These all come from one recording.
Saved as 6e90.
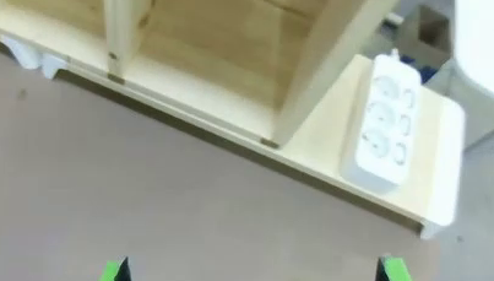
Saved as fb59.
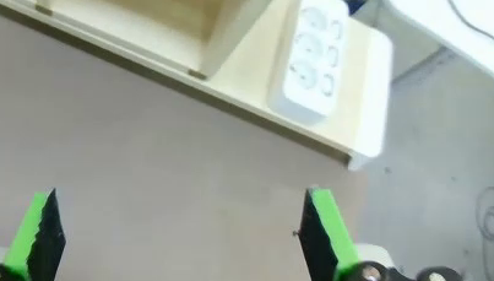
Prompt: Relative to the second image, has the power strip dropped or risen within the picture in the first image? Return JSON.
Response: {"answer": "dropped"}

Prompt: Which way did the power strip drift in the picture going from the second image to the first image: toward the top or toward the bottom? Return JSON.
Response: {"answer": "toward the bottom"}

